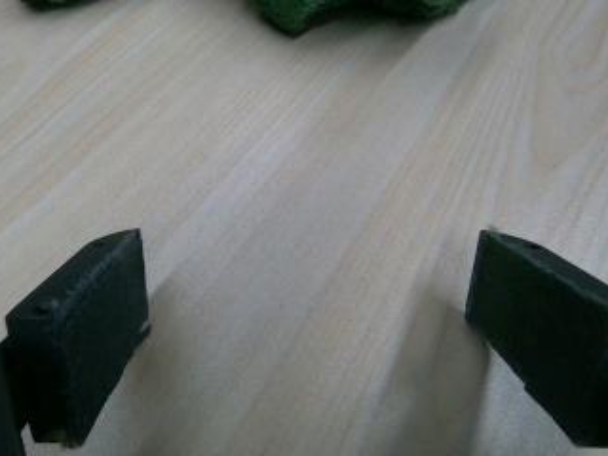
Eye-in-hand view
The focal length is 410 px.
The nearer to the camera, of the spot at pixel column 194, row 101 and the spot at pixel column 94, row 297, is the spot at pixel column 94, row 297.
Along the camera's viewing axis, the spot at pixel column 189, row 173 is 121mm out.
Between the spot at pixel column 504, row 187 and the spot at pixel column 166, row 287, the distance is 101mm.
